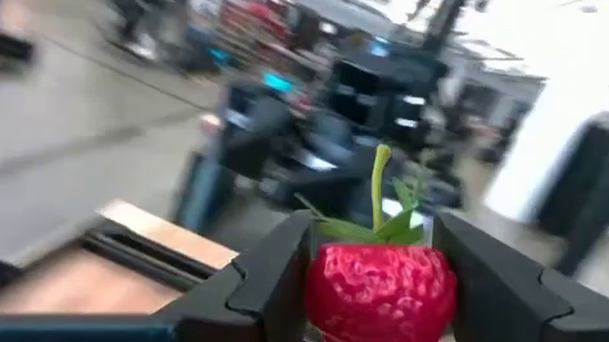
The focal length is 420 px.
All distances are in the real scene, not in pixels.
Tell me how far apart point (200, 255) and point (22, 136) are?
2660mm

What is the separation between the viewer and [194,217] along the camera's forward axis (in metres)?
1.896

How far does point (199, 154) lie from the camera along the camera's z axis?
2295mm

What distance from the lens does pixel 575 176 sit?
16.022 feet

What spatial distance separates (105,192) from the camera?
8.587ft

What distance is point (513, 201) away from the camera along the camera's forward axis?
17.023ft

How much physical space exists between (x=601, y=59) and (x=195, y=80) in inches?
194.40

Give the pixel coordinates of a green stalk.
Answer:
(378, 192)

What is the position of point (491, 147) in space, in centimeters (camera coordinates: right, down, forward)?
(246.2, -30.2, 527.7)

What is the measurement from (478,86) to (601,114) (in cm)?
143.8

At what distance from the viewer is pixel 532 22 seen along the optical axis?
4102 millimetres

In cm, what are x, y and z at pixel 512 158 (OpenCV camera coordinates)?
(264.3, -16.2, 508.5)

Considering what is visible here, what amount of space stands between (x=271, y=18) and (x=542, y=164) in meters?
3.904

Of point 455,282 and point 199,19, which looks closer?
point 455,282

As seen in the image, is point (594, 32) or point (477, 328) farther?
point (594, 32)

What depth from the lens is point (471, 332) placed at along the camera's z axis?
0.081 metres

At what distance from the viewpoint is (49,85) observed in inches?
150.92

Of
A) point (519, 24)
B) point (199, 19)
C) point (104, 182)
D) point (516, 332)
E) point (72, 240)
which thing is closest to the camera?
point (516, 332)
